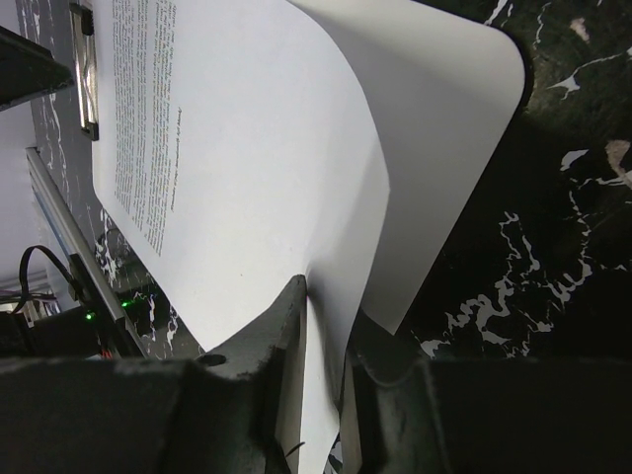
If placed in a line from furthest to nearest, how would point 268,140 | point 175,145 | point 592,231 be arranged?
point 175,145 → point 268,140 → point 592,231

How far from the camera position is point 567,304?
0.10 meters

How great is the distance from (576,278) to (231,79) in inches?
5.68

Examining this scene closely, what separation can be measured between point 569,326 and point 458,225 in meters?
0.04

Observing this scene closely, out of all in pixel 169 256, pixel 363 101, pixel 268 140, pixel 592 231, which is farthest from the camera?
pixel 169 256

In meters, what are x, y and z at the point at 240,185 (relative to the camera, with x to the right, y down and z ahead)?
(-0.036, -0.026, 0.177)

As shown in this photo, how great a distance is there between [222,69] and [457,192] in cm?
11.6

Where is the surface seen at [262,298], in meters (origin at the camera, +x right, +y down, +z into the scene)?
(-0.028, 0.027, 0.184)

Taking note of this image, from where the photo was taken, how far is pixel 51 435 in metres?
0.03

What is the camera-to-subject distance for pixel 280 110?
0.14 metres

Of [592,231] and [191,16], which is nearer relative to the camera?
[592,231]

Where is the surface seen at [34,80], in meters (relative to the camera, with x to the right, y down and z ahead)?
(-0.183, -0.103, 0.245)

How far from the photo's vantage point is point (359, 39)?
0.372 feet

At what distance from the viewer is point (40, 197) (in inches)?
22.64

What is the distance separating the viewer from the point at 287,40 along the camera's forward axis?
0.442 ft

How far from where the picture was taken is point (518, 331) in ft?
0.35

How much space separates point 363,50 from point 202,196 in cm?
12.2

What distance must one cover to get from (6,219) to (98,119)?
49.7 cm

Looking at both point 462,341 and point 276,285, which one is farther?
point 276,285

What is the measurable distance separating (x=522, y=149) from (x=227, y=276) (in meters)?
0.15

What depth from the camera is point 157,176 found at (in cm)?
24.0

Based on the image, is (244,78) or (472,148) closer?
(472,148)

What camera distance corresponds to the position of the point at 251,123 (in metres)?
0.16
